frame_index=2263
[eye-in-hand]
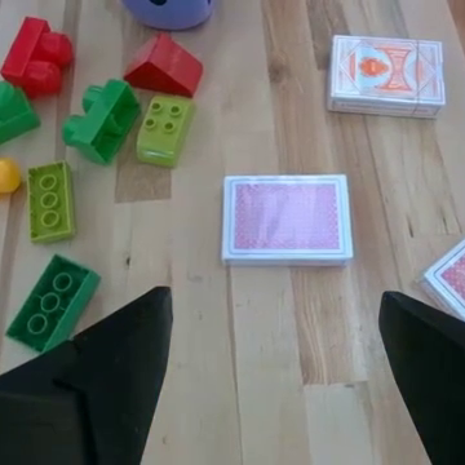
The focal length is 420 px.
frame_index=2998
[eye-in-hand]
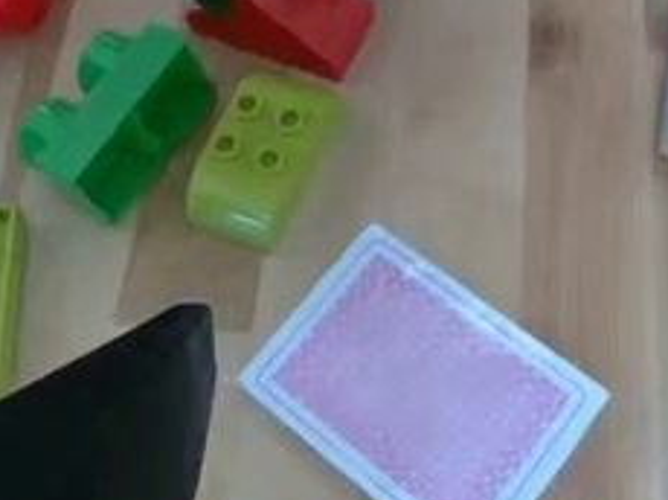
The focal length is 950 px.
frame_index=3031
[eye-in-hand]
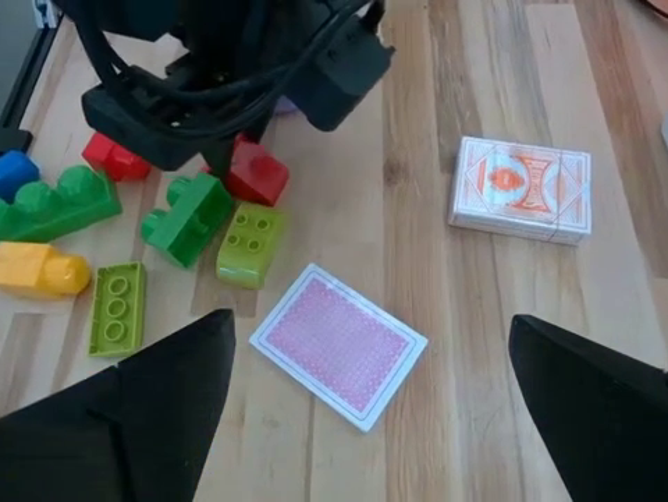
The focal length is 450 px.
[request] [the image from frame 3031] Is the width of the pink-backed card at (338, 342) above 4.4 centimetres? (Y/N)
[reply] Y.
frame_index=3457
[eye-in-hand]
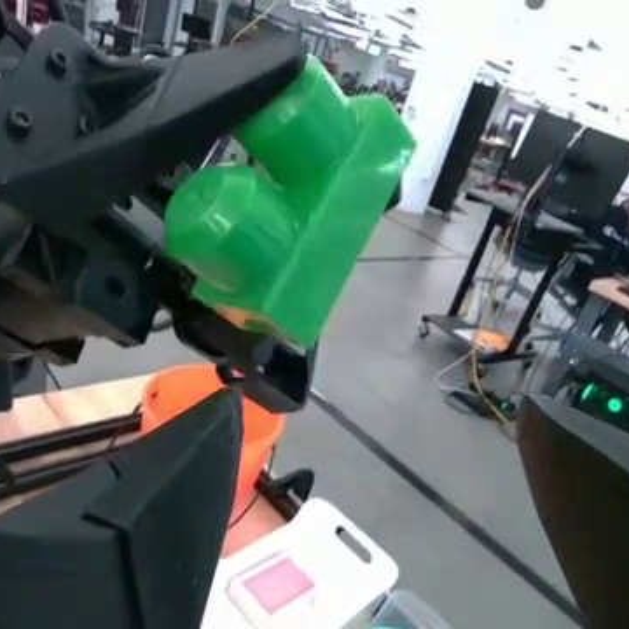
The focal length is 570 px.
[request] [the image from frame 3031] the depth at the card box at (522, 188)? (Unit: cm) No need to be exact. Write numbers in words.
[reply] Thirty-one centimetres.
